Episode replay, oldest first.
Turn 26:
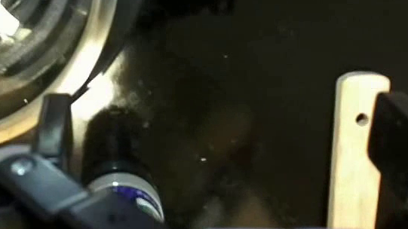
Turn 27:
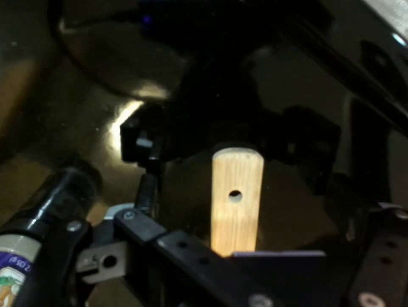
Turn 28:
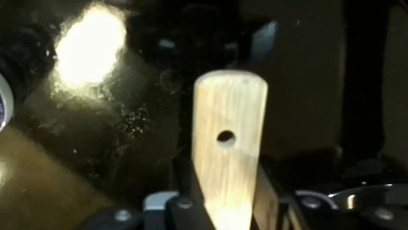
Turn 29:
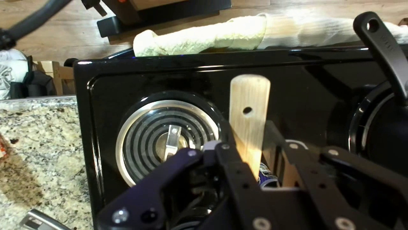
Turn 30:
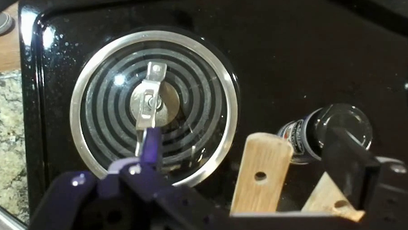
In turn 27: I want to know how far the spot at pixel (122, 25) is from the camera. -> ~13 centimeters
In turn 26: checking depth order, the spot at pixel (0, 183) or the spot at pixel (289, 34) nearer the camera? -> the spot at pixel (0, 183)
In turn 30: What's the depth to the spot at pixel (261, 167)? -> ~18 centimeters
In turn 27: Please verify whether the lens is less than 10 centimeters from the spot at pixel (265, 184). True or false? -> false
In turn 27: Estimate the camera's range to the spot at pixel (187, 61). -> ~14 centimeters
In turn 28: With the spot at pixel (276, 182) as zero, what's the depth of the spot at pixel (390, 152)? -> ~11 centimeters
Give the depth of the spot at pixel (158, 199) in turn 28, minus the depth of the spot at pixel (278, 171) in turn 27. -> -3 centimeters
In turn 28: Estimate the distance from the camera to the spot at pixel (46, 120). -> ~24 centimeters
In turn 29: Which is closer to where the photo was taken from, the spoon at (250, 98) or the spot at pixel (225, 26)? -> the spoon at (250, 98)
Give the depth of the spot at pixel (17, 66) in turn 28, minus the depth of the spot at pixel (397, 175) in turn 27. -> 6 centimeters
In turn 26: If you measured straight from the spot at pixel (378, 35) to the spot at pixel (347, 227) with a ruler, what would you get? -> ~11 centimeters
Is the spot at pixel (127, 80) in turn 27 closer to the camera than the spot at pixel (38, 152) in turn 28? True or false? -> true
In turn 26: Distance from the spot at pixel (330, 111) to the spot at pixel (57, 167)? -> ~21 centimeters
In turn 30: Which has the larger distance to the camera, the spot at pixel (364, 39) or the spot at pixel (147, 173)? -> the spot at pixel (364, 39)
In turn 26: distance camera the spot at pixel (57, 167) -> ~12 centimeters
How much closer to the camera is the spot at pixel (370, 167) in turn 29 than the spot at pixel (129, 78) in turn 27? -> 3 centimeters
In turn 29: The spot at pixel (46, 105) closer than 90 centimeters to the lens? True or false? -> true
